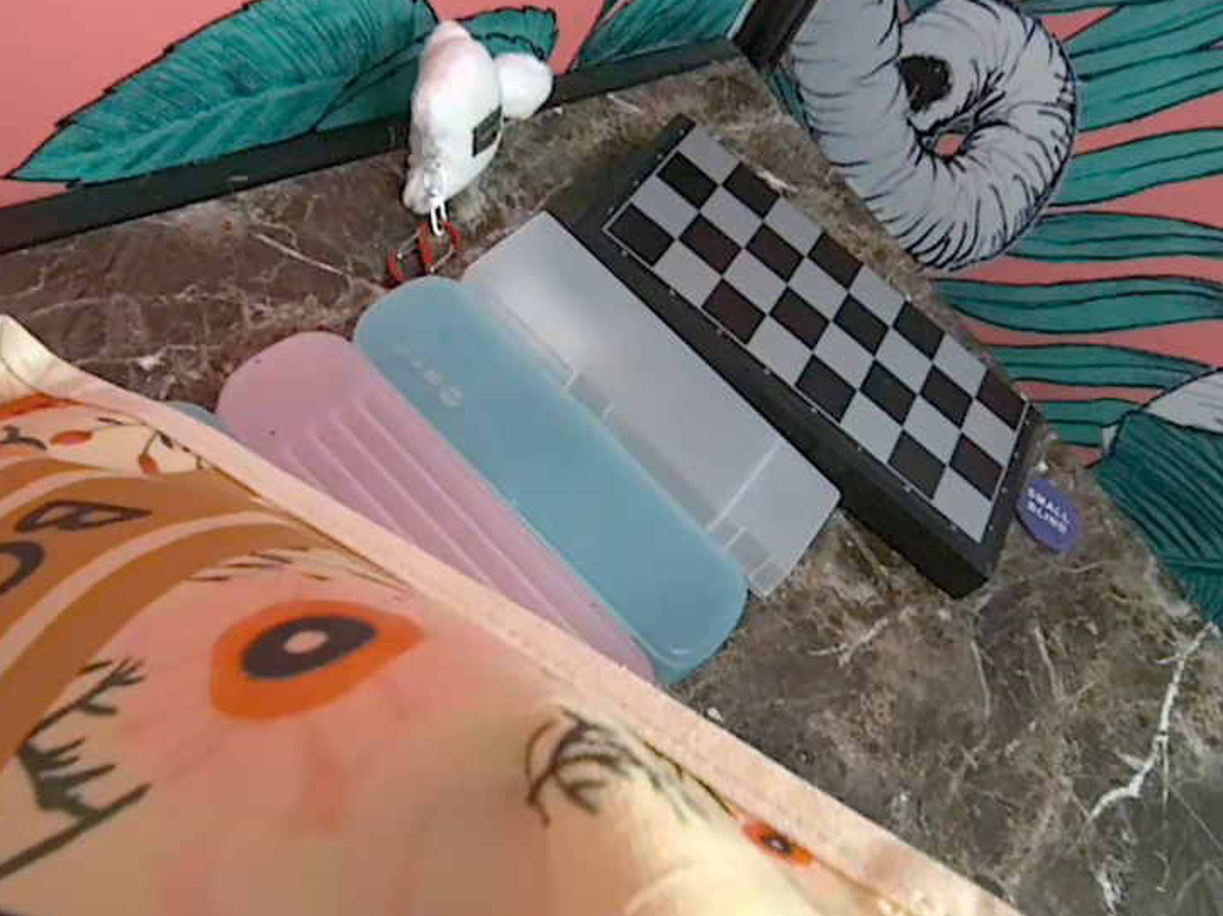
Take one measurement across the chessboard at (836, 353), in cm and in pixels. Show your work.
True span ≈ 28.0 cm
Endpoints: (643, 160), (1006, 524)
Span in pixels = √((1006 - 643)² + (524 - 160)²) = 514 px
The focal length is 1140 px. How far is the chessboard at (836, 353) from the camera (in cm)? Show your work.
Distance = focal length · true span / span in pixels = 1140 · 28.0 / 514 = 62.1 cm
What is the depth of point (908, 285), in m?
0.754
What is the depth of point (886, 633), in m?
0.597
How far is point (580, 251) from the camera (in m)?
0.599
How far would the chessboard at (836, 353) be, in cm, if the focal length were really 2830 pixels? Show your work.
Distance = focal length · true span / span in pixels = 2830 · 28.0 / 514 = 154.2 cm
